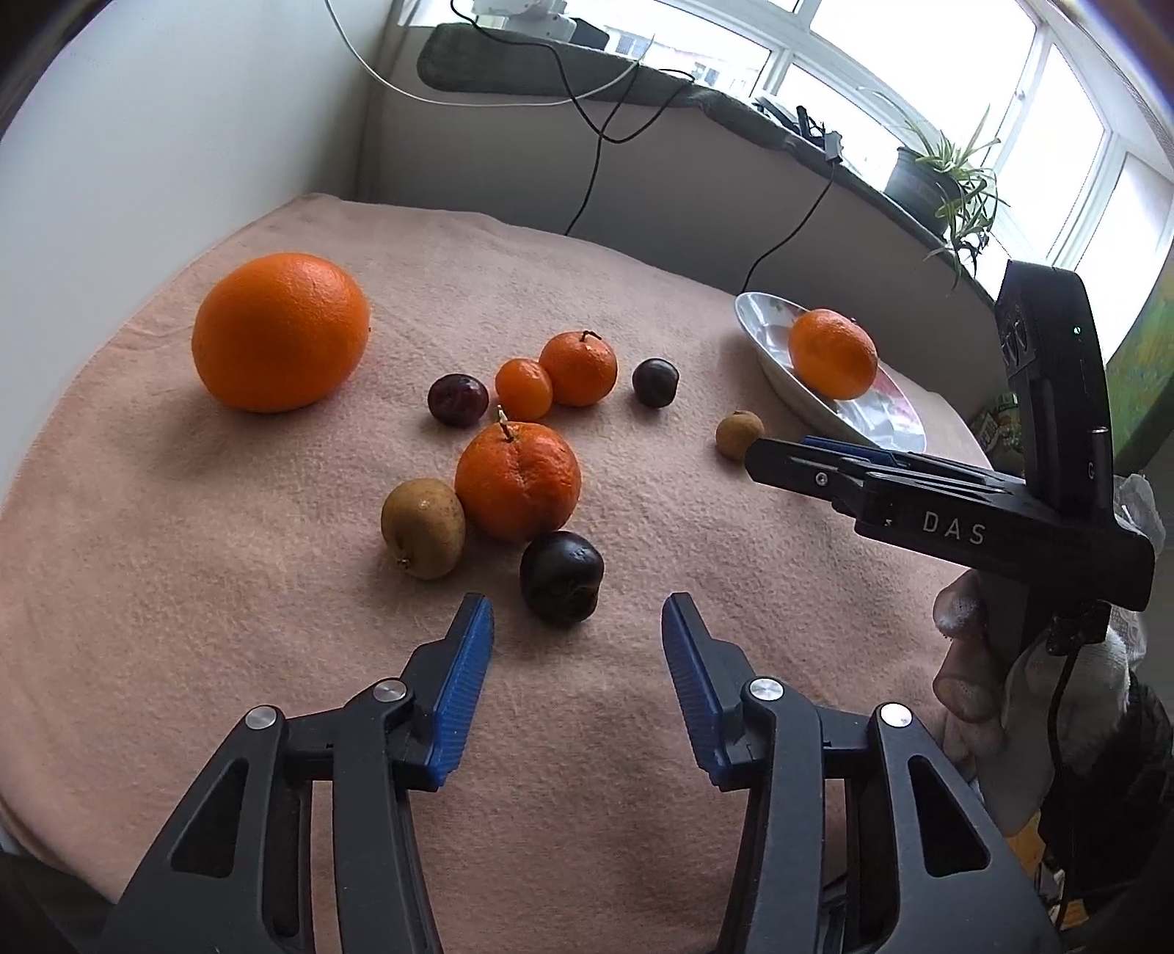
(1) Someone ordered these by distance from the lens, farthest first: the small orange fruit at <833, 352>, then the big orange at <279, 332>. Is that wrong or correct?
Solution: correct
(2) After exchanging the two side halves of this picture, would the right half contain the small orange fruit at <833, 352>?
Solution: no
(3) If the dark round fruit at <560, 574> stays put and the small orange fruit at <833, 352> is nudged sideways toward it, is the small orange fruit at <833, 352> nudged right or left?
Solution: left
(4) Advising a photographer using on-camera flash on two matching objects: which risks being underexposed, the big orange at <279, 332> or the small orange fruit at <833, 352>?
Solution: the small orange fruit
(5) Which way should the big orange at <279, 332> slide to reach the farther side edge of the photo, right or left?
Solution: right
